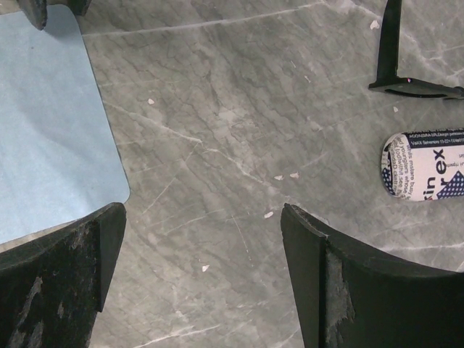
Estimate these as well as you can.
<question>Is the square light-blue cloth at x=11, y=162 positioned to the left or right of the gripper in this frame? Return JSON.</question>
<answer>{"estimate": "left"}</answer>
<question>How far must I push the gripper forward so the fingertips line up with the square light-blue cloth? Use millimetres. Return JSON.</question>
<answer>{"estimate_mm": 55}</answer>
